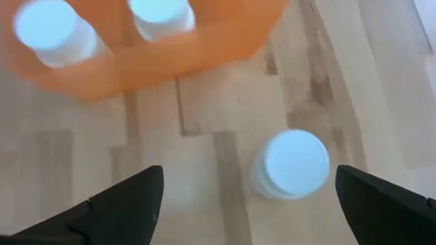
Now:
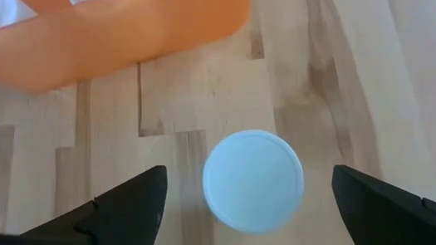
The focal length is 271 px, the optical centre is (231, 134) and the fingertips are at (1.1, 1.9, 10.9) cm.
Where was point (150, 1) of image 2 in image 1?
[198, 40]
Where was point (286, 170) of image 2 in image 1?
[316, 163]
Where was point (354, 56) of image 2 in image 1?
[343, 73]
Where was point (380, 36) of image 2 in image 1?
[361, 59]
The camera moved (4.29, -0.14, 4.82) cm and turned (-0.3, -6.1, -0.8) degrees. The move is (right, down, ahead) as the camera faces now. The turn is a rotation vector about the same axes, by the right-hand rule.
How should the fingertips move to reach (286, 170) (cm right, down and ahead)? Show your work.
Same point in image 1: (316, 163)
Lens distortion: small
Without the rotation = (316, 163) rotated by (0.3, 6.1, 0.8) degrees = (348, 164)
Parallax in x = 348 - 286 = 62 px
Pixels from centre = 348 - 231 = 117 px
Depth = (focal length * move right - pixels from centre * move ahead) / parallax = (271 * 4.29 - 117 * 4.82) / 62 = (1162.59 - 563.94) / 62 = 598.65 / 62 = 9.7 cm
Right of the camera = (x - centre x) * depth / focal length = (286 - 231) * 9.7 / 271 = 2.0 cm
Down from the camera = (y - centre y) * depth / focal length = (170 - 134) * 9.7 / 271 = 1.3 cm
From the fingertips = (right, down, depth) - fingertips = (2.0, 1.3, 9.7) - (1.1, 1.9, 10.9) = (0.9, -0.6, -1.2) cm
Would the fingertips close on that exact spot? yes
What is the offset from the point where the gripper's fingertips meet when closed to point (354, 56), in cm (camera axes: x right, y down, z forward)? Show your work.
Same point in image 1: (343, 73)
Lens distortion: small
Without the rotation = (343, 73) rotated by (0.3, 6.1, 0.8) degrees = (380, 70)
Parallax in x = 380 - 354 = 26 px
Pixels from centre = 380 - 231 = 149 px
Depth = (focal length * move right - pixels from centre * move ahead) / parallax = (271 * 4.29 - 149 * 4.82) / 26 = (1162.59 - 718.18) / 26 = 444.41 / 26 = 17.1 cm
Right of the camera = (x - centre x) * depth / focal length = (354 - 231) * 17.1 / 271 = 7.8 cm
Down from the camera = (y - centre y) * depth / focal length = (56 - 134) * 17.1 / 271 = -4.9 cm
From the fingertips = (right, down, depth) - fingertips = (7.8, -4.9, 17.1) - (1.1, 1.9, 10.9) = (6.7, -6.8, 6.2) cm
Would the fingertips close on that exact spot? no
